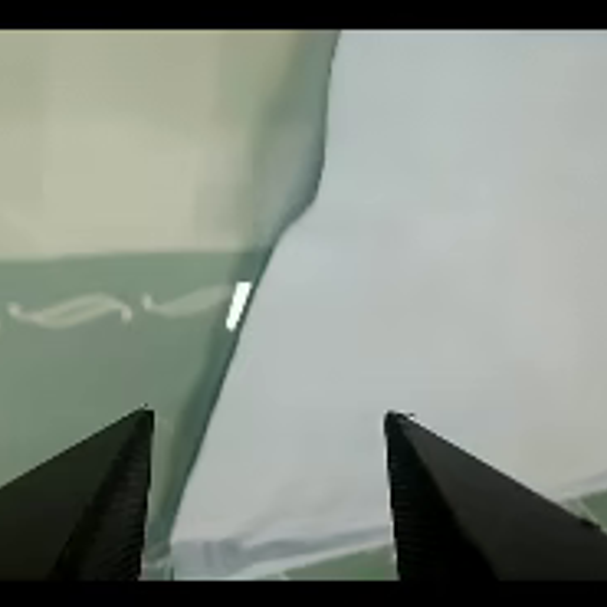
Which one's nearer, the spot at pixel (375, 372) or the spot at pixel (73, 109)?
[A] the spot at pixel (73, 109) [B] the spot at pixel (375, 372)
[A]
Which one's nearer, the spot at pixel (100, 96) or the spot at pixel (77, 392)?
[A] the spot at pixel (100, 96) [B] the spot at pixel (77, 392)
[A]
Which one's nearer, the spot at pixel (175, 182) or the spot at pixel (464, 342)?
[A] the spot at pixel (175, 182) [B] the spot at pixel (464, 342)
[A]
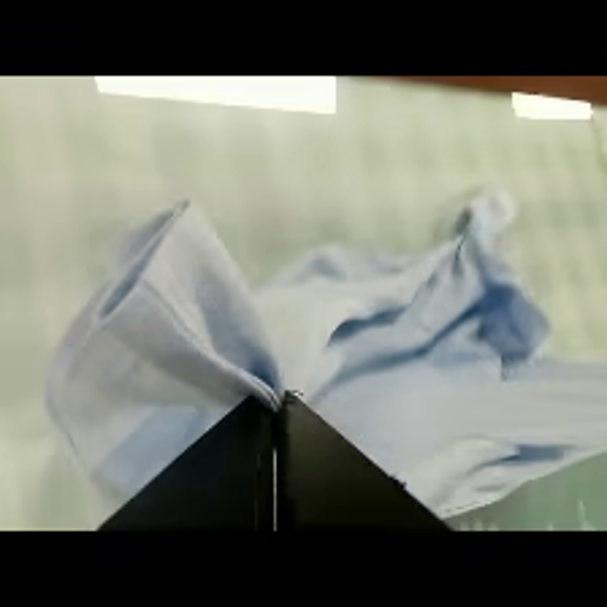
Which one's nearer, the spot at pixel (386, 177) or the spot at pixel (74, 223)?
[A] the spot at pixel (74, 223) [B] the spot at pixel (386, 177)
[A]
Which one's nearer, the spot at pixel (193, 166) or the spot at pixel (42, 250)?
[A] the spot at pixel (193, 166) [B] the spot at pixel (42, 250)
[B]
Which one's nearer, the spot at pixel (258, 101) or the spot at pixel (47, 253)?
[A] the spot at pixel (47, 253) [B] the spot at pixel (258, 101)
[A]
